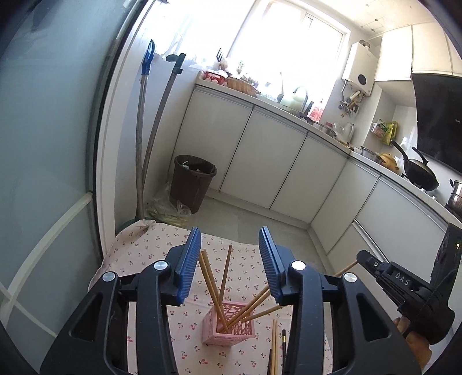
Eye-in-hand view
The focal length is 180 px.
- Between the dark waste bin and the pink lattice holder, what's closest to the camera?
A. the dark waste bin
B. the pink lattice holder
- B.
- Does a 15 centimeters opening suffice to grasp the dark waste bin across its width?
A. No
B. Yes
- A.
